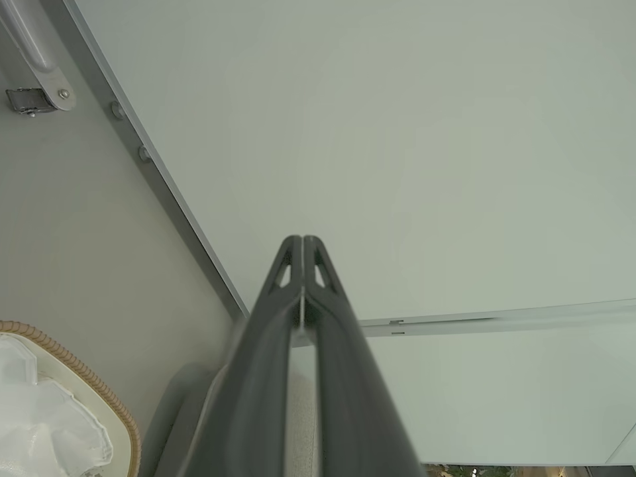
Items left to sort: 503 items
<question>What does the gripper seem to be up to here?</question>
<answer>It seems to be moving near a pale panel or cabinet, without holding anything.</answer>
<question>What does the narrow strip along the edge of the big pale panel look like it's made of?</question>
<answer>Silvery metal</answer>
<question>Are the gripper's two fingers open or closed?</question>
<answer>The two fingers are closed, with their tips together.</answer>
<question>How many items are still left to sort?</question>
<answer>There are 503 items left to sort.</answer>
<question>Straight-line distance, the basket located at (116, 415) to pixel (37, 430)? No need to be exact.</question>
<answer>around 0.09 m</answer>
